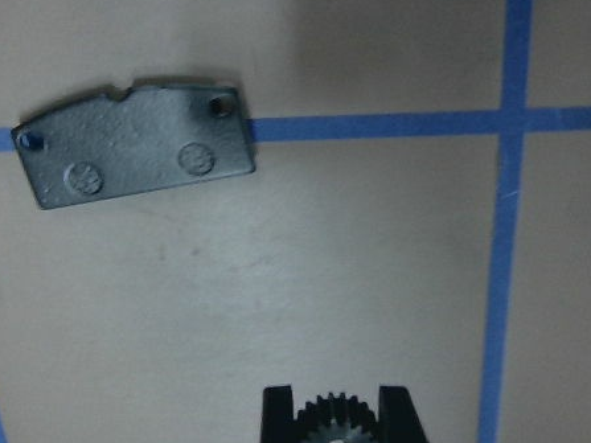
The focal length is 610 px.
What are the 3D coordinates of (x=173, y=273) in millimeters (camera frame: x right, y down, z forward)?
(-53, 23, 269)

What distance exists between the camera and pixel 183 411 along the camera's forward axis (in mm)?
300

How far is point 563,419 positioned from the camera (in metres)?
0.31

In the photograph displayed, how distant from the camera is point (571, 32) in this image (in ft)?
0.76

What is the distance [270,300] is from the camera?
0.28 meters

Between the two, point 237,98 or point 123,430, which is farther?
point 123,430

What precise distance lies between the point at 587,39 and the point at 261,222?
0.15 meters

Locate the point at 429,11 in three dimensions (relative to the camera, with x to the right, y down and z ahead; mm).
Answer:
(50, -79, 228)

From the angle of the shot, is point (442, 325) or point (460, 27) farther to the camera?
point (442, 325)

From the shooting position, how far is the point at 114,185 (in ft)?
0.79

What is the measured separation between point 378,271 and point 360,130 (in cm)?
6.5

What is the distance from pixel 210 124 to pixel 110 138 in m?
0.04

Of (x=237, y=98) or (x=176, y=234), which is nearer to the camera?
(x=237, y=98)

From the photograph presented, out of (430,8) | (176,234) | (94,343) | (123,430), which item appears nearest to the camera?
(430,8)

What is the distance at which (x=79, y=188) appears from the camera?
0.24 m

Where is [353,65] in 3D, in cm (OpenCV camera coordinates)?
(2.2, -6.0, 23.5)

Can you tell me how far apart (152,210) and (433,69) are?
5.01 inches

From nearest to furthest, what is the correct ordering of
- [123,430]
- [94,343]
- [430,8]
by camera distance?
[430,8] → [94,343] → [123,430]

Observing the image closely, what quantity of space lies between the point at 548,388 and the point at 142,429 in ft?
0.65

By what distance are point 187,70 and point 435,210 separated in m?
0.12

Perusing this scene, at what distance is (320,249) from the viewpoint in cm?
26.7

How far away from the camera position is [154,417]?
30.1 cm

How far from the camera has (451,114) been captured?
0.800ft
